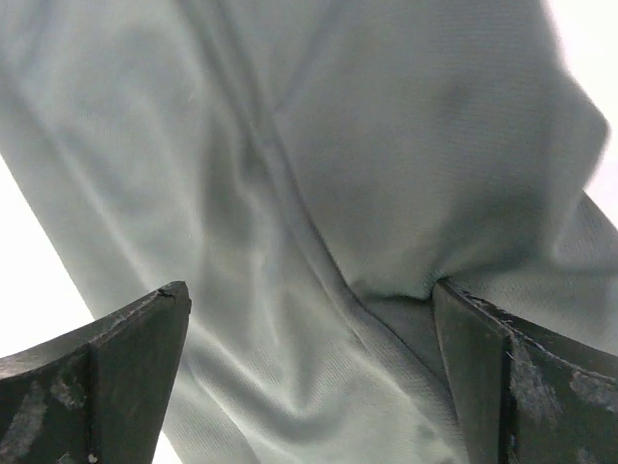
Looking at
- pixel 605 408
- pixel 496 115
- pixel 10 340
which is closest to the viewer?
pixel 605 408

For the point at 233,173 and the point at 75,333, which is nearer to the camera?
the point at 75,333

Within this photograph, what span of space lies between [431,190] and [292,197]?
4.9cm

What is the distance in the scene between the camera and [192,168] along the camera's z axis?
0.16 meters

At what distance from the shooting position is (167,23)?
0.504 ft

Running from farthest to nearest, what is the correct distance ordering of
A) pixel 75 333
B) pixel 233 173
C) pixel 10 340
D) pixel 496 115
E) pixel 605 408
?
pixel 10 340 > pixel 233 173 > pixel 496 115 > pixel 75 333 > pixel 605 408

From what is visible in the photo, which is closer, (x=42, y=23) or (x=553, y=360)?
(x=553, y=360)

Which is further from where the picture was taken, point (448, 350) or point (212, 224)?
point (212, 224)

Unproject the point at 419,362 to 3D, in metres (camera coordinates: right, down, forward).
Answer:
(0.039, 0.046, 0.151)

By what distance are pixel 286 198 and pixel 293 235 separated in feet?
0.04

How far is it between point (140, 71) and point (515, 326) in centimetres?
15.2

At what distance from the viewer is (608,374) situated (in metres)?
0.07

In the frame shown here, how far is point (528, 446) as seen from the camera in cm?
8.3

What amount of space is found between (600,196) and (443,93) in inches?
2.26

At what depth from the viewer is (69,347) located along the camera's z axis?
0.290 ft

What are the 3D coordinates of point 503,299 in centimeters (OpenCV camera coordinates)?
(6.3, 2.2, 13.9)

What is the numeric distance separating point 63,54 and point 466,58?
6.04 inches

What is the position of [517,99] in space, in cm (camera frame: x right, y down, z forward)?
(6.0, -3.8, 12.4)

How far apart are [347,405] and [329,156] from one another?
0.10 meters

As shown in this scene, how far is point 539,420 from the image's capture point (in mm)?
79

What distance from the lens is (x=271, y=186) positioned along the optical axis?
157mm

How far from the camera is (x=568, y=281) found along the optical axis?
0.13 metres

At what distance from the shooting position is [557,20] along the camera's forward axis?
0.398 ft
